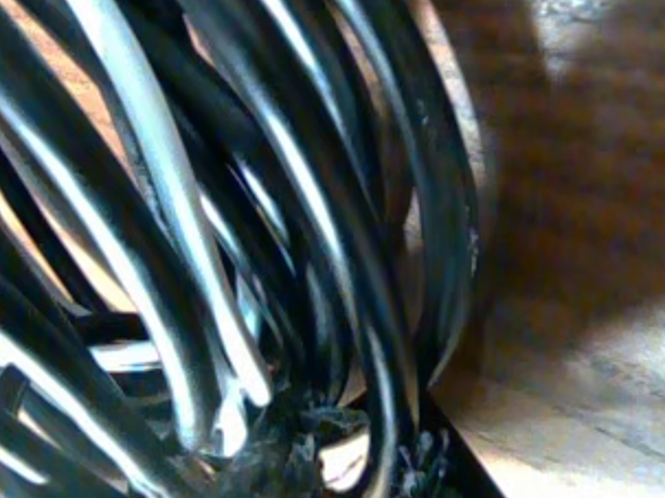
The range from the camera to the spot at pixel (444,95) is 62 millimetres.
The spot at pixel (380,123) appears at a camera distance of 69 millimetres.
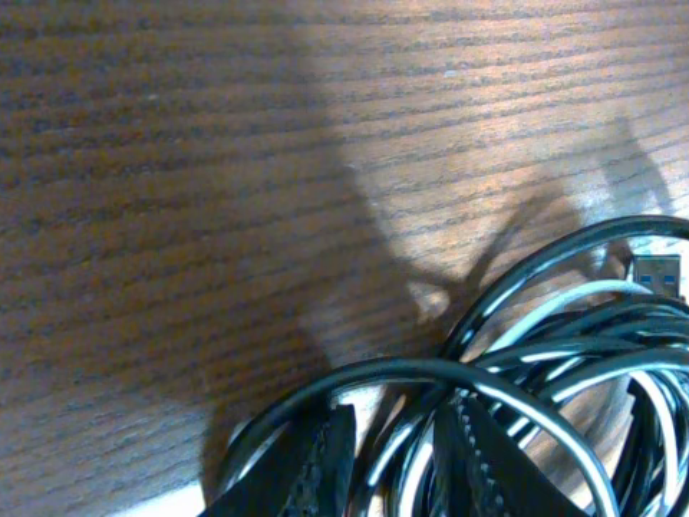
The range from the camera to the spot at pixel (415,188) is 89 millimetres.
The spot at pixel (424,79) appears at a camera distance of 83 millimetres.
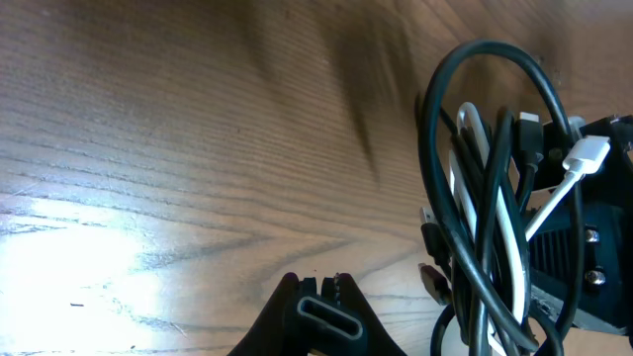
The range from the camera to the spot at pixel (8,142) is 142 millimetres.
The spot at pixel (284,317) appears at a camera distance of 67 millimetres.
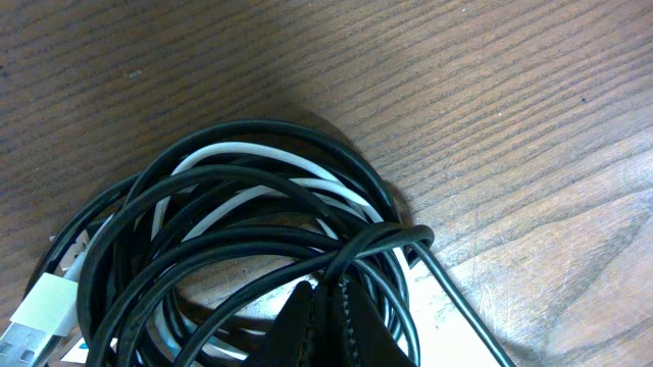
The range from the camera to the spot at pixel (227,245) is 104 millimetres.
The spot at pixel (612,351) appears at a camera distance of 150 millimetres.
